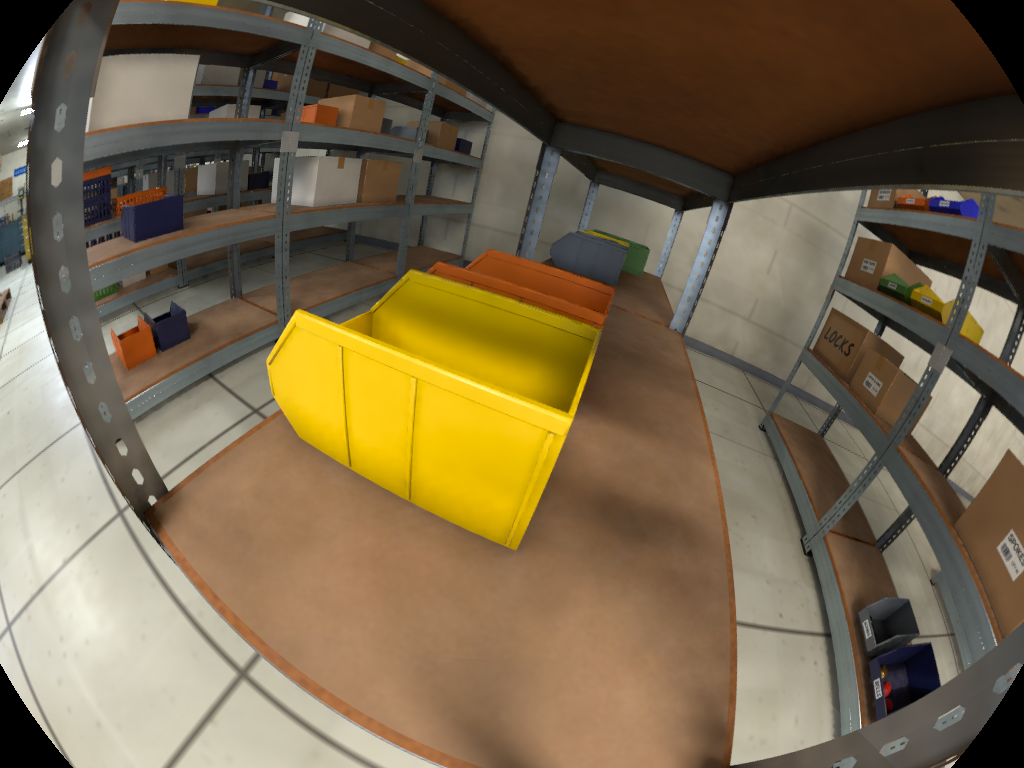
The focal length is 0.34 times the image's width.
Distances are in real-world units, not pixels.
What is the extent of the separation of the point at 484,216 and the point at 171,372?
245.9 cm

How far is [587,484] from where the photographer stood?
0.308 meters

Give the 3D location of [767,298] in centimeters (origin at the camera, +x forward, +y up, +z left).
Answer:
(215.0, 65.7, -196.3)

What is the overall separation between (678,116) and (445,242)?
107.56 inches

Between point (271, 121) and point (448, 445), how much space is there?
140.1 cm

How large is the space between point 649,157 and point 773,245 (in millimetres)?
2153

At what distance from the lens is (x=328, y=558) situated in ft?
0.627

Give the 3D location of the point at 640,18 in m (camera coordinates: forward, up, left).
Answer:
(0.170, 0.316, -0.111)

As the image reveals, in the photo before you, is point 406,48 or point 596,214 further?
point 596,214

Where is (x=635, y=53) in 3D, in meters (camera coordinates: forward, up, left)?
(0.242, 0.356, -0.133)

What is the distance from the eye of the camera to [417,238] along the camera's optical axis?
2.926 metres

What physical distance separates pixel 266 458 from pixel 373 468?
0.332ft

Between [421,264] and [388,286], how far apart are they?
0.455 metres

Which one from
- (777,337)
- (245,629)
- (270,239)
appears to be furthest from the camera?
(270,239)

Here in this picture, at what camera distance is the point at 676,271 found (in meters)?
2.344

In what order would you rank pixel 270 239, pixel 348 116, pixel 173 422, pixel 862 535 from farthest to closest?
pixel 270 239 → pixel 348 116 → pixel 862 535 → pixel 173 422

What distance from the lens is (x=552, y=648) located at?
174 mm

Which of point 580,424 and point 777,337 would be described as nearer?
point 580,424

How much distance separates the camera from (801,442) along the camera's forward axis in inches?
55.22

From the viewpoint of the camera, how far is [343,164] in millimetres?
1298

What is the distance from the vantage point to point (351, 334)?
0.636 ft

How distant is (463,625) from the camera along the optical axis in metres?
0.178

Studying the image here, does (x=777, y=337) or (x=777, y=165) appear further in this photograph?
(x=777, y=337)
